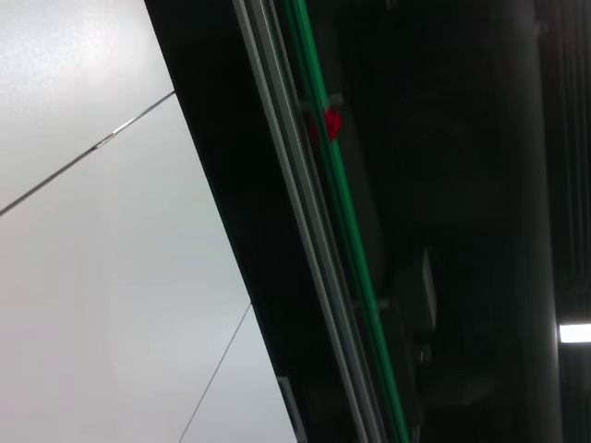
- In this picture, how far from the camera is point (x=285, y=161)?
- 7.1 ft
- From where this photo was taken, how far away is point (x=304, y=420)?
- 9.6 ft
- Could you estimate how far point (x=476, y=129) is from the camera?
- 7.4 ft
